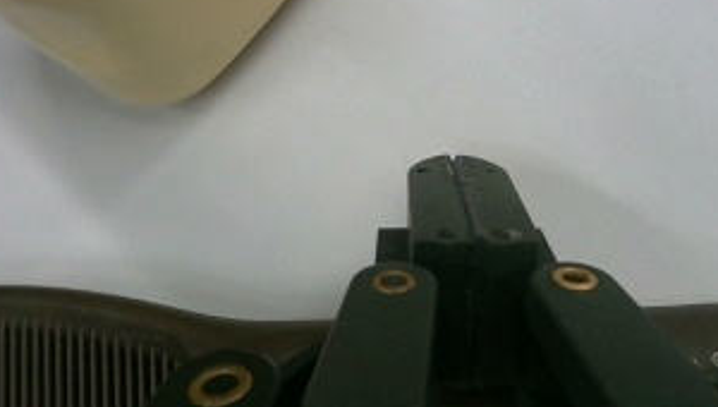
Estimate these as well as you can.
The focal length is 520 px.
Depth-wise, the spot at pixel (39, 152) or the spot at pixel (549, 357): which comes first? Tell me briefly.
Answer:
The spot at pixel (549, 357) sits closer.
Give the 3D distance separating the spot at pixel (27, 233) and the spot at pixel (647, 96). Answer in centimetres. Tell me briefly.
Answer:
Roughly 15 centimetres.
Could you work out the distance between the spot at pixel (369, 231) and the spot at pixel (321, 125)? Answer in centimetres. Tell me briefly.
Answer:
~3 centimetres
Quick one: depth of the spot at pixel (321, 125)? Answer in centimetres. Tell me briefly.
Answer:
The camera is 13 centimetres from the spot at pixel (321, 125).
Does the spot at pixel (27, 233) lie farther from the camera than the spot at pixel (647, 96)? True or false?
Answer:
true
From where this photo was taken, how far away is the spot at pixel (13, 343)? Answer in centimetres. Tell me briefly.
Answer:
I'd estimate 10 centimetres.
